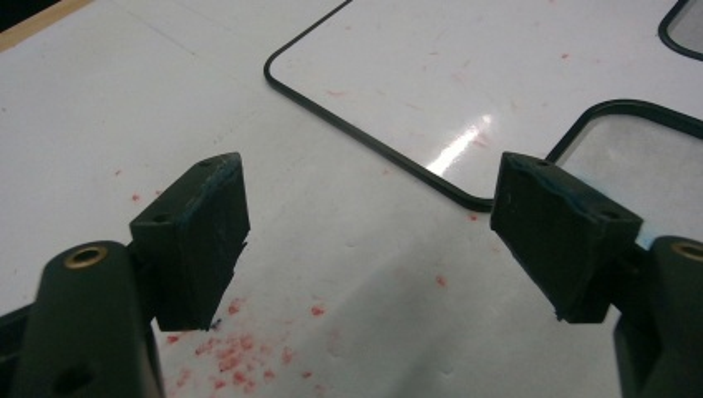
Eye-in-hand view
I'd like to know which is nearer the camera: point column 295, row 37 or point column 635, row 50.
Point column 635, row 50.
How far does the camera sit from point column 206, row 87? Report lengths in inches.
~8.4 in.
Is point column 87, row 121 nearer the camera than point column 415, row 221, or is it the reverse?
Point column 415, row 221.
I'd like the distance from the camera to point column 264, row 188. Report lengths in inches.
~6.5 in.
